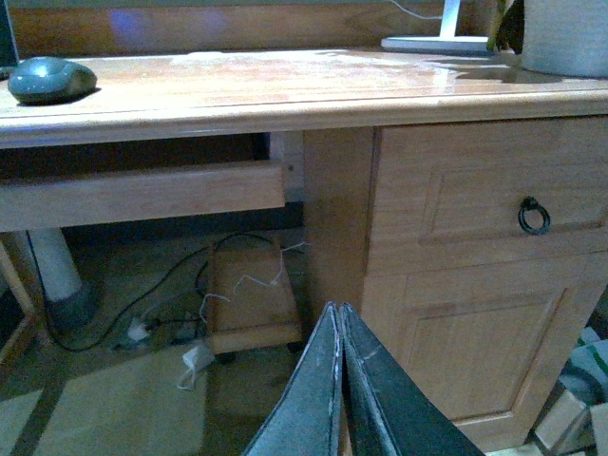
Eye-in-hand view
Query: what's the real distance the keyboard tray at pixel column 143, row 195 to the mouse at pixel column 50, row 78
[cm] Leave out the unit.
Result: 13.8
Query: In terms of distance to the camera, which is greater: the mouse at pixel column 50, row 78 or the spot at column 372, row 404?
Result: mouse at pixel column 50, row 78
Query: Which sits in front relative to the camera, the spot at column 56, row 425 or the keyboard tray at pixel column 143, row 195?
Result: keyboard tray at pixel column 143, row 195
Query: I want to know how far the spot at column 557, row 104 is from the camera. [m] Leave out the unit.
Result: 0.390
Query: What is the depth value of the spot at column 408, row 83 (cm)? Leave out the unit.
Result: 44.4
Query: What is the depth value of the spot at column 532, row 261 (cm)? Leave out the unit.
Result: 52.8
